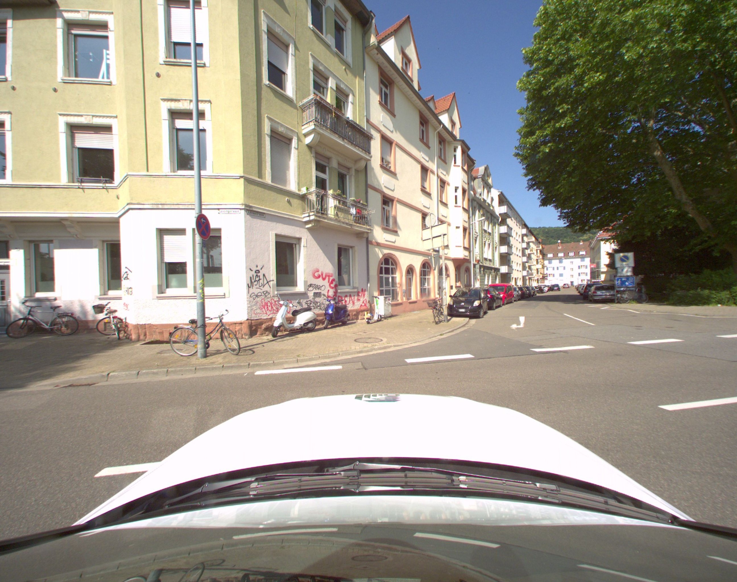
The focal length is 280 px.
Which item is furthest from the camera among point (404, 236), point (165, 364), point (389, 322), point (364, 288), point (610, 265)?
point (610, 265)

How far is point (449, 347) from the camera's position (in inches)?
280

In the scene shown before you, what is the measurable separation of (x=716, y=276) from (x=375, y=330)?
66.2ft

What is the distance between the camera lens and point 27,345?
823 cm

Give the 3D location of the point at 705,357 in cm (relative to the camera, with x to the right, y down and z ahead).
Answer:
(659, 133, 547)

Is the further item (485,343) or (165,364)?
(485,343)

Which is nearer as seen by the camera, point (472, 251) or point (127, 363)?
point (127, 363)

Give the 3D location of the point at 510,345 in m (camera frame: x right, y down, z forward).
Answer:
(3.53, 1.44, 7.11)

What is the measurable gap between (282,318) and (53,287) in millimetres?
9191

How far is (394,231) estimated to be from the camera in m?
15.9

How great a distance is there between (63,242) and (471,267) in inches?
1078

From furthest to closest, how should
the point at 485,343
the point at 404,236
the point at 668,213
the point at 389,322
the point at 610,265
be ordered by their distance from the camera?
the point at 610,265
the point at 668,213
the point at 404,236
the point at 389,322
the point at 485,343

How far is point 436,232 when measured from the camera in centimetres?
1245

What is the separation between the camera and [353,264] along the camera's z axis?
43.4 feet

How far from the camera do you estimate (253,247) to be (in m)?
8.94

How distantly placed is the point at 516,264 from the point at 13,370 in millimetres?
53455

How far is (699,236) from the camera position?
18027 millimetres

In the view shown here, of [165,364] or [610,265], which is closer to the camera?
[165,364]

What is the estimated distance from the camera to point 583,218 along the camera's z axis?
26.9 metres

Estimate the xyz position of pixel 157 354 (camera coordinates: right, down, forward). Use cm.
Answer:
(-541, 162, 689)

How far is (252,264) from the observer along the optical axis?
29.4 ft

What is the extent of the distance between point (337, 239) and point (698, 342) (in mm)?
11477

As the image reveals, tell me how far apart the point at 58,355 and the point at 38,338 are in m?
3.94
